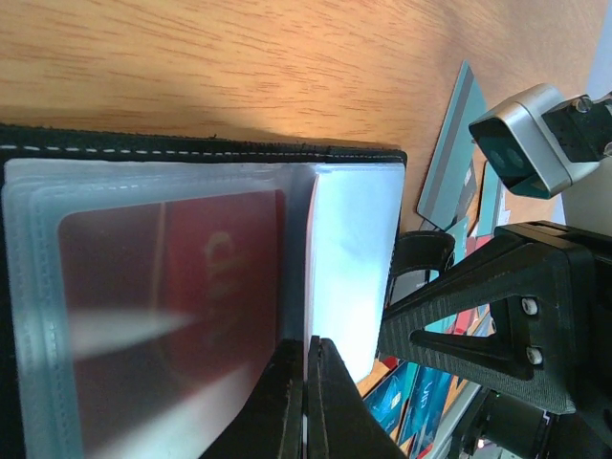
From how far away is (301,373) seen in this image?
0.077m

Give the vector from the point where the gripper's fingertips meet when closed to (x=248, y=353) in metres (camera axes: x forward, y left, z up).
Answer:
(0.012, 0.016, -0.002)

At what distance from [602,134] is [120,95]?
0.509 ft

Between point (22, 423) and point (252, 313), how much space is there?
0.055 m

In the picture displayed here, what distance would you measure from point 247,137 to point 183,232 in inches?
1.28

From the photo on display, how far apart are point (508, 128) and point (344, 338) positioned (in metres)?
0.106

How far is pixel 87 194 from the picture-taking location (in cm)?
6.7

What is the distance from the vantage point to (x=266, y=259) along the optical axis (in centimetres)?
10.6

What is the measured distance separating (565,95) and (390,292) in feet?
1.361

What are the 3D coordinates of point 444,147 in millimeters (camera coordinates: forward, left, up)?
(201, -76, 42)

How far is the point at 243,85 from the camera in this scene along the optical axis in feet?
0.314

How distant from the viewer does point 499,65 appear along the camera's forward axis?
0.240 meters

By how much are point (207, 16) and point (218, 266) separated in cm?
5.8

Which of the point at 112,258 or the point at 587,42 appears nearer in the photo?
the point at 112,258

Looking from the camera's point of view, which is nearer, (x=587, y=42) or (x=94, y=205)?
(x=94, y=205)

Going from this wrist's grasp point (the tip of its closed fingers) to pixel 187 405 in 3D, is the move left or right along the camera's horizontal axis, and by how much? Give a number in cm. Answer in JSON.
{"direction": "left", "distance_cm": 3.0}

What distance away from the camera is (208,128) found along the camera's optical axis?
0.299 feet

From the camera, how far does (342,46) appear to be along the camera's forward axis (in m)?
0.121

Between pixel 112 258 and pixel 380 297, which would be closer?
pixel 112 258

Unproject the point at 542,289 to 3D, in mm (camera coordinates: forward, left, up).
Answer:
(139, -90, -23)

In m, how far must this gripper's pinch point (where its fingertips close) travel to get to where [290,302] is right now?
0.025

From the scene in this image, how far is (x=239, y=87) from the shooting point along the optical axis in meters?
0.095

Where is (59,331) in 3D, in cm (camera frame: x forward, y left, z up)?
(6.8, 4.4, -1.9)

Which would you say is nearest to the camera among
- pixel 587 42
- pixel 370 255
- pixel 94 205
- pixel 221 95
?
pixel 94 205

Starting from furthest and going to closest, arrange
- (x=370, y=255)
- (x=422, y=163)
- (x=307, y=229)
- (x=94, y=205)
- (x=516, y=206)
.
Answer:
(x=516, y=206) → (x=422, y=163) → (x=370, y=255) → (x=307, y=229) → (x=94, y=205)

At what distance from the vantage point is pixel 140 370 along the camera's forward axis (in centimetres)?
8.2

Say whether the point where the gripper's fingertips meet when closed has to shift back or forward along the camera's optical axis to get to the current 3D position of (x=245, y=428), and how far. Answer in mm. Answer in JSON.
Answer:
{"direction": "back", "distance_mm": 40}
